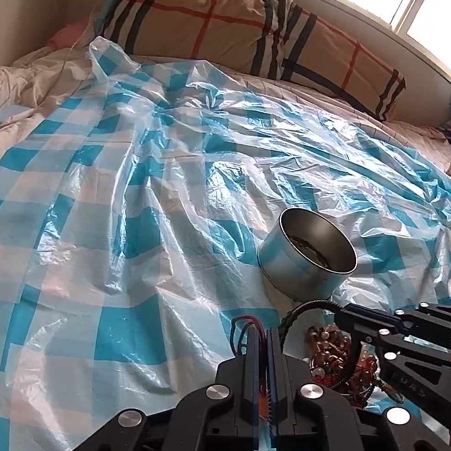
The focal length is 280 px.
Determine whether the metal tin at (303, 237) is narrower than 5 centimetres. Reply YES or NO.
NO
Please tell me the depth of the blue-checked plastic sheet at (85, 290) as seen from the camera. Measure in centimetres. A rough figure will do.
Depth: 21 centimetres.
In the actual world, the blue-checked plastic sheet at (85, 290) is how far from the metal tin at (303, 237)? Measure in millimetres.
Around 251 millimetres, point to point.
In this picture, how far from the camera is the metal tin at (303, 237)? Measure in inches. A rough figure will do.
Roughly 13 inches from the viewpoint.
